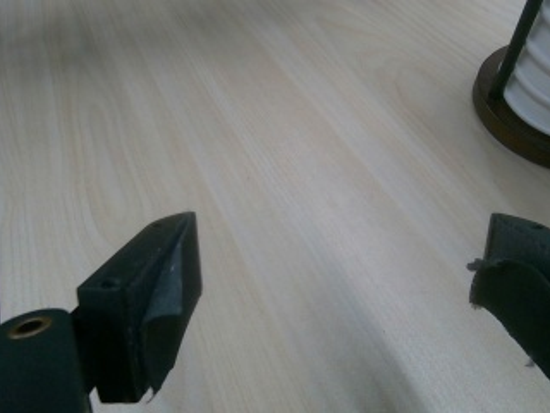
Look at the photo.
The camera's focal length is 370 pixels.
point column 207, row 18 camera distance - 30 cm.
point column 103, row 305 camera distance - 7 cm.
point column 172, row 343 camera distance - 8 cm.
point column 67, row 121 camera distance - 25 cm.
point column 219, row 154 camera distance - 22 cm.
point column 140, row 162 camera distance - 22 cm.
